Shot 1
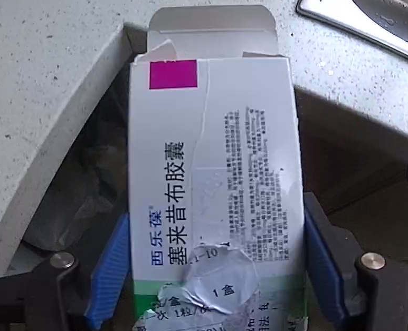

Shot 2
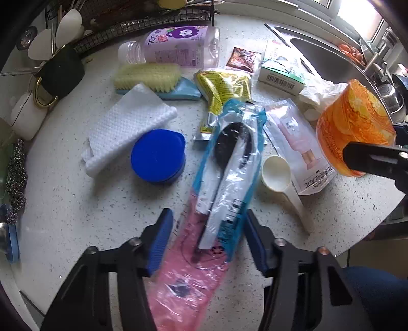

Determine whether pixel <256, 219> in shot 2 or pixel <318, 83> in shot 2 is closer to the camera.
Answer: Pixel <256, 219> in shot 2.
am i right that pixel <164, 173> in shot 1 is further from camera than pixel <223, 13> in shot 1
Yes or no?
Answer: No.
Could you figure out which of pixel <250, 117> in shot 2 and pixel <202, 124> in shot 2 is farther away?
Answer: Pixel <202, 124> in shot 2.
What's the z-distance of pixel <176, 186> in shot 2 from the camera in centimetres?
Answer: 12.2 centimeters.
